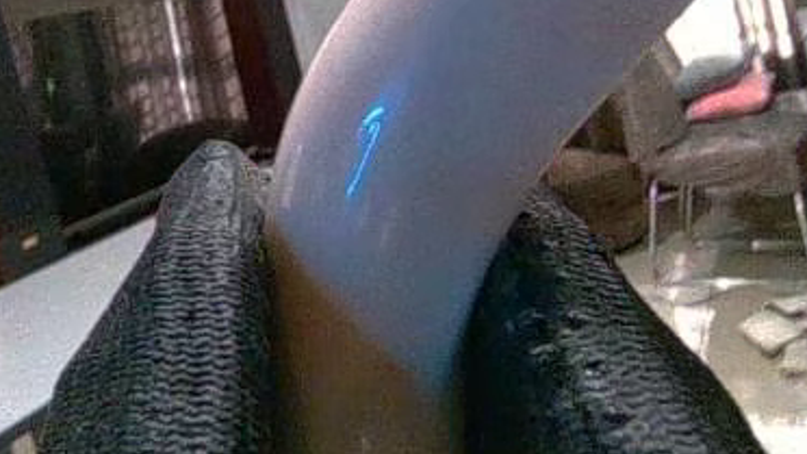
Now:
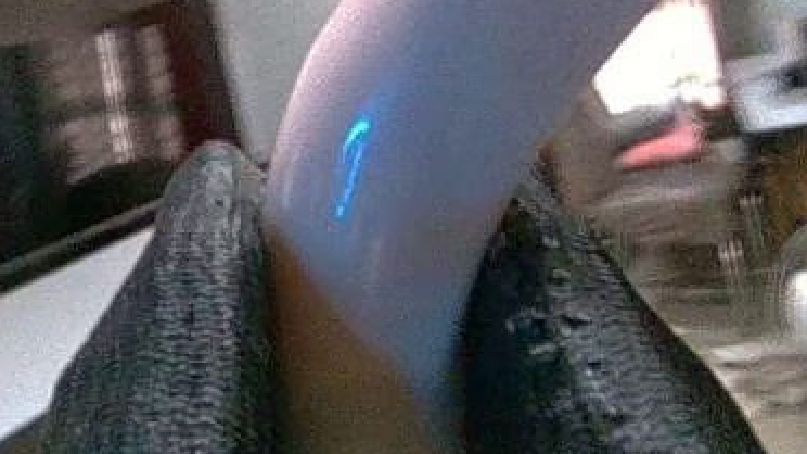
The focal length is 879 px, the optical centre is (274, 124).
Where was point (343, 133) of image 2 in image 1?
moved
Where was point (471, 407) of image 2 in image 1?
on the gripper
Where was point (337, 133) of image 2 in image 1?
moved
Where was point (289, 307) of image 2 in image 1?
on the gripper
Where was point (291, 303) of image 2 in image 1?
on the gripper
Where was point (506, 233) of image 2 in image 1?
on the gripper
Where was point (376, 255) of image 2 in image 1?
moved
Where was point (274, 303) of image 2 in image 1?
on the gripper
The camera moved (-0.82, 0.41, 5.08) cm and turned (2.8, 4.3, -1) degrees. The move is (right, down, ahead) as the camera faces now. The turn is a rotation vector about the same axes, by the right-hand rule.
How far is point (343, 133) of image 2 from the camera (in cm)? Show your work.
In image 1: it moved, so can't triangulate
Depth ~ 7.3 cm
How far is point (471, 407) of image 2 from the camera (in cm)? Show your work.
In image 1: it moves with the camera, so can't triangulate
Depth ~ 7.2 cm
